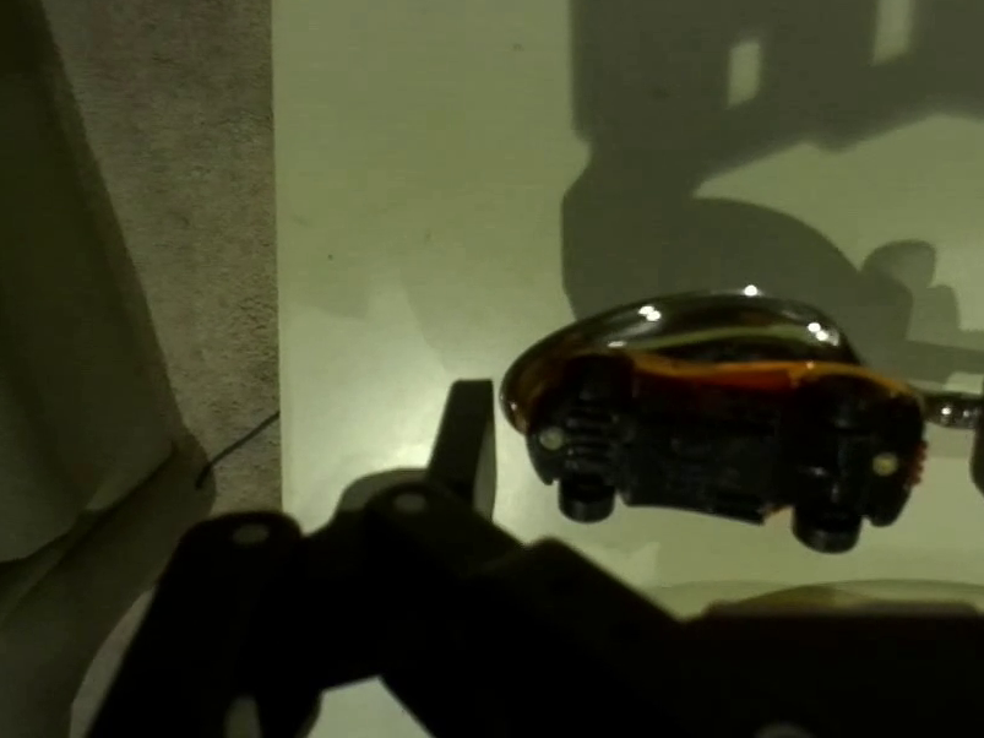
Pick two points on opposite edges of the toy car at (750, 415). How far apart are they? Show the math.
True span ≈ 6.9 cm
Endpoints: (503, 385), (925, 437)
Span in the image = √((925 - 503)² + (437 - 385)²) = 425 px
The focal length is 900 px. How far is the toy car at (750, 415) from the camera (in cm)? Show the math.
Distance = focal length × true span / span in the image = 900 × 6.9 / 425 = 14.6 cm
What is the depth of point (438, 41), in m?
0.17
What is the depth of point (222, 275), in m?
1.46
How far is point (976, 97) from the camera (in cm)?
15.4
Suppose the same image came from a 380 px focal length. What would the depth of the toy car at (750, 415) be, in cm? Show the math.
Distance = focal length × true span / span in the image = 380 × 6.9 / 425 = 6.2 cm
